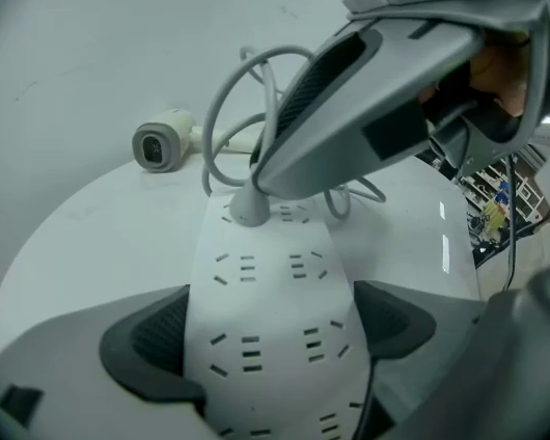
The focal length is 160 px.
Which of these two is further from the camera: point [202, 161], point [250, 332]?
=> point [202, 161]
Estimate the true distance between point [139, 160] and point [295, 323].
=> 261 mm
Find a white power strip and give the pixel. (Use "can't see it" if it's out of view.)
=> [268, 290]
